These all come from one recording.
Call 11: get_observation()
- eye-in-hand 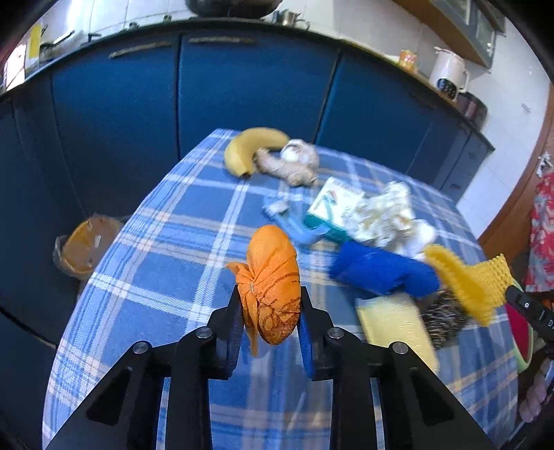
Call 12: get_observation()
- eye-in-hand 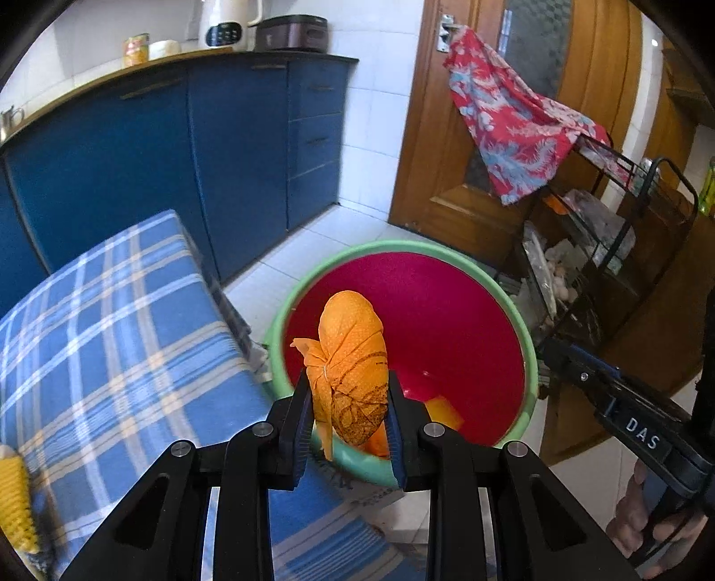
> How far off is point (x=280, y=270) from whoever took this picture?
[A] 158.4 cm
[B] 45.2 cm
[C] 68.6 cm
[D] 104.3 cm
[D] 104.3 cm
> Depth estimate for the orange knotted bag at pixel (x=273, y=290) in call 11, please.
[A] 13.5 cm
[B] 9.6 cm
[B] 9.6 cm
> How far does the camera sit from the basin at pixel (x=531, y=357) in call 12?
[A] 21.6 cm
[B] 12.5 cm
[A] 21.6 cm
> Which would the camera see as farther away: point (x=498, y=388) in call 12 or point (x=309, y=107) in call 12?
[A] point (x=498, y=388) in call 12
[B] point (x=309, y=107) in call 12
[B] point (x=309, y=107) in call 12
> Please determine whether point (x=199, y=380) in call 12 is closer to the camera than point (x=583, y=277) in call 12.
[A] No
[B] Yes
[B] Yes
